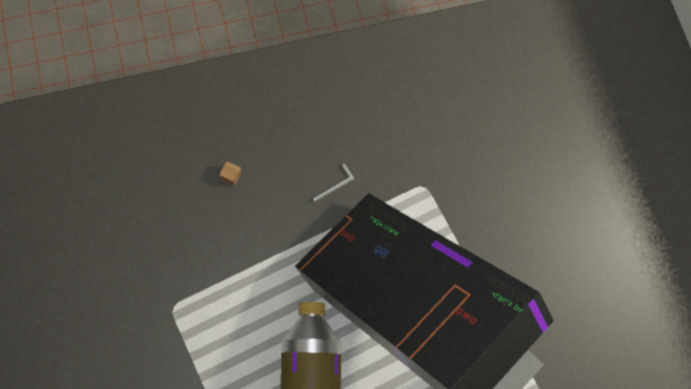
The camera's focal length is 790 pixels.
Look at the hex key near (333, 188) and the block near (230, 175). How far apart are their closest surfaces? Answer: Approx. 4 inches.
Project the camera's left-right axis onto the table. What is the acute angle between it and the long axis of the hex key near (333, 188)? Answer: Approx. 32 deg.
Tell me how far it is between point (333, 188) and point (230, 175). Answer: Approx. 5 inches.
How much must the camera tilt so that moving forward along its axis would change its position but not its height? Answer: Approx. 75 deg.
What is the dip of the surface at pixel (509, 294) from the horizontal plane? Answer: Approx. 42 deg.
